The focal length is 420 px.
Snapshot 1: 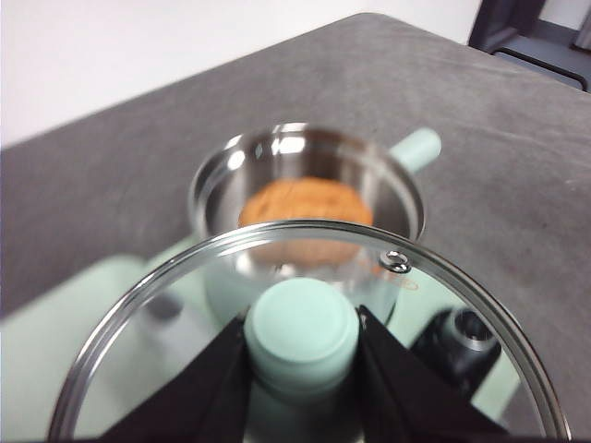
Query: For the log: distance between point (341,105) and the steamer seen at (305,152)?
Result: 32.1 centimeters.
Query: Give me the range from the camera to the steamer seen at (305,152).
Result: 33.9 centimeters.
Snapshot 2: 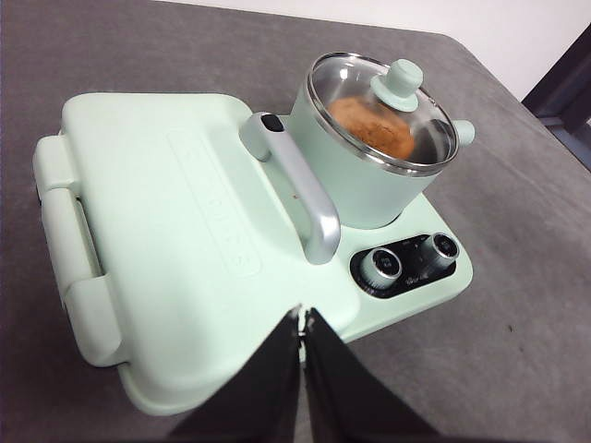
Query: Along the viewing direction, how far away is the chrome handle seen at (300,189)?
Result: 31.8 centimeters.
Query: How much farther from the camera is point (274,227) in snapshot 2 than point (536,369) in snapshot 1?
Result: 19.0 centimeters.
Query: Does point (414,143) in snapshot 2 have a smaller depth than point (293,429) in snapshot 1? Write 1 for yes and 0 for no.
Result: 0
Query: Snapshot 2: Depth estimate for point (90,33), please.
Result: 52.6 centimeters.
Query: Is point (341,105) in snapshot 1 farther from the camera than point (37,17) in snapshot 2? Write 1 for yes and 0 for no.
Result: 1
